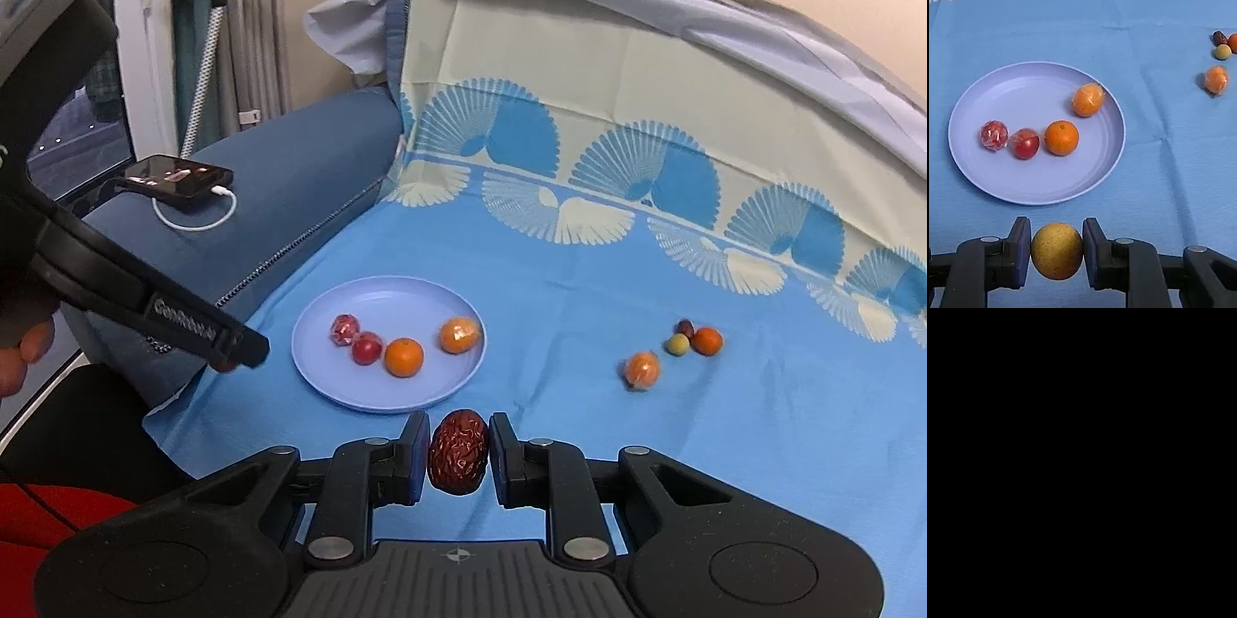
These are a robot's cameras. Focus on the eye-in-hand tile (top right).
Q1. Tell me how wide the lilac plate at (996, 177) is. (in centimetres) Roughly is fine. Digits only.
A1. 20

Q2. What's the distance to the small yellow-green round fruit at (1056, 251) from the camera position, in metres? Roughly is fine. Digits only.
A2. 0.12

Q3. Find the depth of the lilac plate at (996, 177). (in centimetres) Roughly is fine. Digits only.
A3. 36

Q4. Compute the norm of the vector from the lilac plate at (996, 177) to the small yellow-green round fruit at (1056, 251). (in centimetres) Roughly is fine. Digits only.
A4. 24

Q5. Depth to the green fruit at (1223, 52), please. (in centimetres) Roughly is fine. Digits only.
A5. 48

